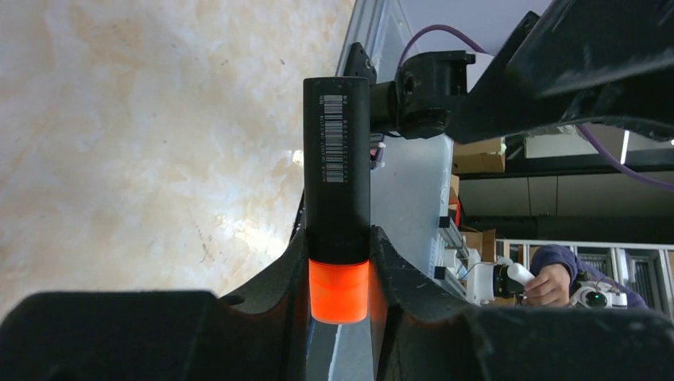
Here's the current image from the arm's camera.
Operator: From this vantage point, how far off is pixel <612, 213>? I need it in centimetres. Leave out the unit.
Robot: 369.1
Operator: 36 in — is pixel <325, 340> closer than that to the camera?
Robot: Yes.
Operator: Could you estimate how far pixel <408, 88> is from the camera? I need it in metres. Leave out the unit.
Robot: 0.370
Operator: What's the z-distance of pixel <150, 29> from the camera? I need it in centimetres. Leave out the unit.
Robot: 22.4
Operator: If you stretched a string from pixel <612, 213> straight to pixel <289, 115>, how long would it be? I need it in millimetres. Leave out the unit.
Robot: 4492
